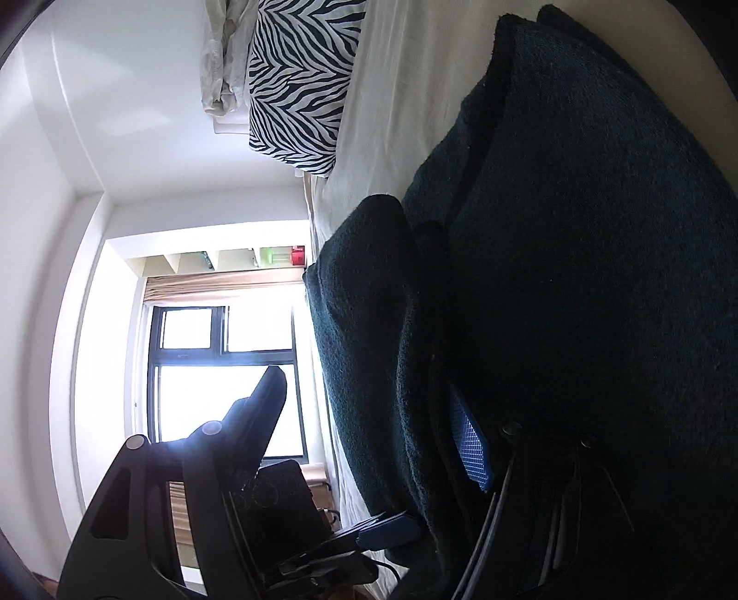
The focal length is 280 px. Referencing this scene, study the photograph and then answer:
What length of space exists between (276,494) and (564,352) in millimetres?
246

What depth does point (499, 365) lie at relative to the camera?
0.361 ft

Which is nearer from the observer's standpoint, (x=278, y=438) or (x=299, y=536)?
(x=299, y=536)

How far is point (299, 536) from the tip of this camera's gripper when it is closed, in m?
0.198

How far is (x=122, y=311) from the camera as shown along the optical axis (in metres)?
1.982

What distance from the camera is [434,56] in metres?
0.141

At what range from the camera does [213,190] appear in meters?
2.030

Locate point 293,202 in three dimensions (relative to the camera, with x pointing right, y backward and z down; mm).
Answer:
(-530, -2119, -728)

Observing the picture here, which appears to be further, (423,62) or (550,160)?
(423,62)

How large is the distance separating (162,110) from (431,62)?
2026 millimetres

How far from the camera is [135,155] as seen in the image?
57.08 inches

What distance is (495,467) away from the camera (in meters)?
0.062

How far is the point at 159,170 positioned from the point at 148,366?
6.108 ft

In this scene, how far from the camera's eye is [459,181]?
0.127m

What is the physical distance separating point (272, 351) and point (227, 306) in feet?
2.192

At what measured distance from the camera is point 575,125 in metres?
0.061

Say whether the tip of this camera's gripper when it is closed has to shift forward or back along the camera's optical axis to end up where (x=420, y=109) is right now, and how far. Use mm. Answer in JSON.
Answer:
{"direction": "forward", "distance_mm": 47}

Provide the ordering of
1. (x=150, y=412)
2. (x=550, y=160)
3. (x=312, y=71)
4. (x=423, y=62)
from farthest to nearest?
(x=150, y=412) > (x=312, y=71) > (x=423, y=62) > (x=550, y=160)

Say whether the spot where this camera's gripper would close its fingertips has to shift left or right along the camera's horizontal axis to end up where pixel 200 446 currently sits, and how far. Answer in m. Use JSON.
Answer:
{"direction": "left", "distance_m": 0.047}

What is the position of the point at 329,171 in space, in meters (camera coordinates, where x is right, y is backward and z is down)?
(-0.082, -0.681, -0.317)

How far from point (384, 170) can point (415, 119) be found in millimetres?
81

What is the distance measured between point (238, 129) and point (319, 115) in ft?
4.584

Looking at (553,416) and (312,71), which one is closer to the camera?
(553,416)

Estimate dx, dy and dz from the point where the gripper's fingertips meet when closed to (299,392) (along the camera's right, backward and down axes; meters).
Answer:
(-0.553, -2.290, 0.842)

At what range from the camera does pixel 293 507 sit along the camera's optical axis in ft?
0.646

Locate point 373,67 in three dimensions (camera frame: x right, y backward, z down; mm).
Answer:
(16, -274, -287)

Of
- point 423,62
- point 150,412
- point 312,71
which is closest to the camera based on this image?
point 423,62
